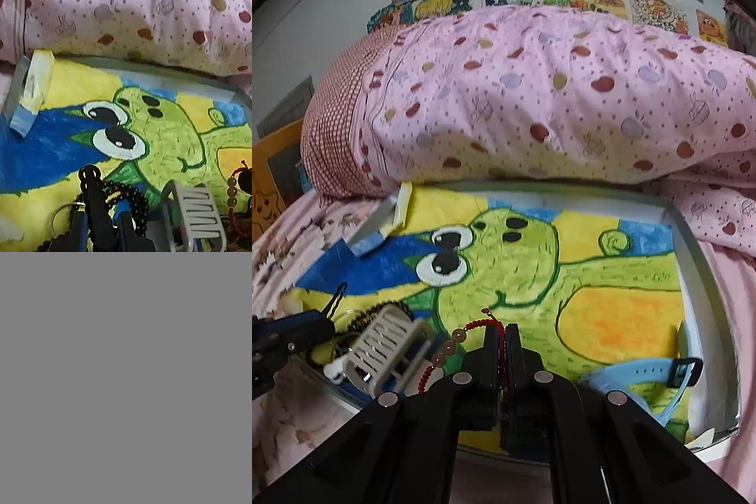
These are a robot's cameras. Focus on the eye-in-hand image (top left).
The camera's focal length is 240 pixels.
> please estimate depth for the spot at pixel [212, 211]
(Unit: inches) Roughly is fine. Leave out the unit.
6
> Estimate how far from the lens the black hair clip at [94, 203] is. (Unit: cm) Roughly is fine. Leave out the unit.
12
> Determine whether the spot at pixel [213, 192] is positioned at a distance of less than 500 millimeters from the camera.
yes
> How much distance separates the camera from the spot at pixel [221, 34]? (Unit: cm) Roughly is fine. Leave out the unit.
25
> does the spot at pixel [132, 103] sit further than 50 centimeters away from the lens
no
